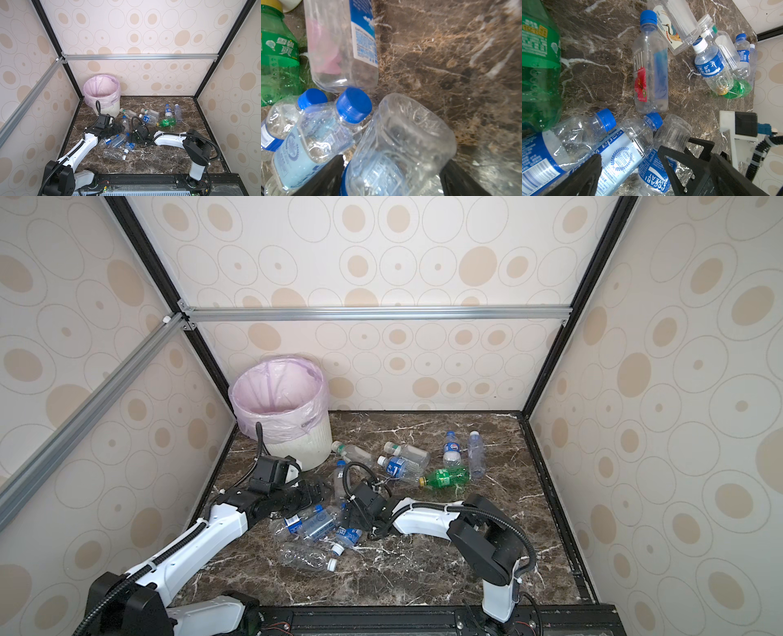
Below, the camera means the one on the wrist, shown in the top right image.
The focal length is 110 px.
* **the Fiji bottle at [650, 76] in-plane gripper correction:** left: 0.006 m and up: 0.039 m
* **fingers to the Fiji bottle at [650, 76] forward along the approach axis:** 0.106 m
